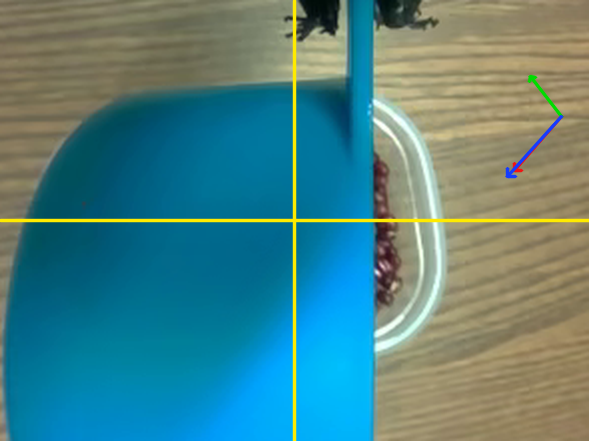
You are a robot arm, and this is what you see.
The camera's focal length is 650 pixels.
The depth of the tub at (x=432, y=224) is 26.7 centimeters.
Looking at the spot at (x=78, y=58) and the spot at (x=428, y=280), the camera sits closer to the spot at (x=428, y=280).
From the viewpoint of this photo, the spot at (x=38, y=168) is 31.8 centimeters away.
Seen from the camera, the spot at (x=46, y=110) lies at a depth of 31.9 centimeters.
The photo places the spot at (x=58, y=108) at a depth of 32.0 centimeters.
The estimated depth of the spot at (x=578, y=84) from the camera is 35.4 centimeters.
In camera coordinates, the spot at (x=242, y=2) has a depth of 33.3 centimeters.
